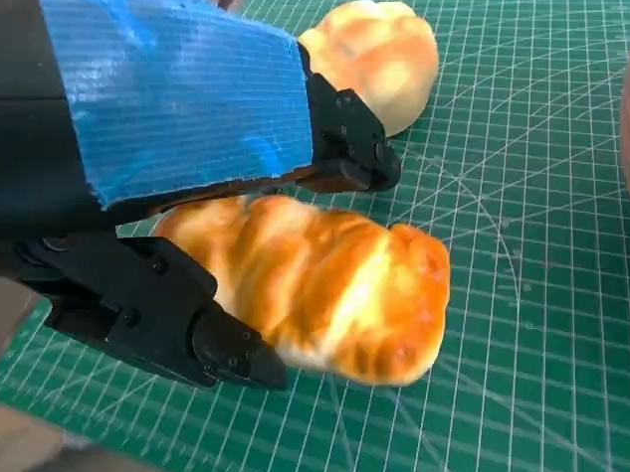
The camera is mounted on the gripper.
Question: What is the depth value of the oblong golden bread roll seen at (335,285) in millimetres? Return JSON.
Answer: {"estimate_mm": 121}

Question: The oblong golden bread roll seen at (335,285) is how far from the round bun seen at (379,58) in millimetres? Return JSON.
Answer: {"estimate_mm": 113}

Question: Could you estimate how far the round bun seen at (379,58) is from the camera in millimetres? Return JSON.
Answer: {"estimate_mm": 176}

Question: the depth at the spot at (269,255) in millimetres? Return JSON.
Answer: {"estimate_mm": 131}

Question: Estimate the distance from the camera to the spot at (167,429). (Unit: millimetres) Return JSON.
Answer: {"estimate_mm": 147}

